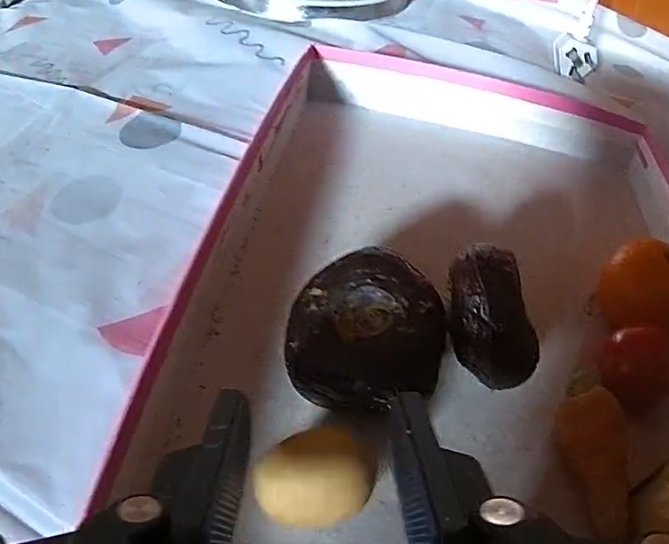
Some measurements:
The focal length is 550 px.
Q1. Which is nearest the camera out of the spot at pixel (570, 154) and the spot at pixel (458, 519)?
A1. spot at pixel (458, 519)

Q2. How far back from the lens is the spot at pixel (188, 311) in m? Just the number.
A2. 0.146

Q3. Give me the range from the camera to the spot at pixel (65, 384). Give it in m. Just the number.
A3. 0.150

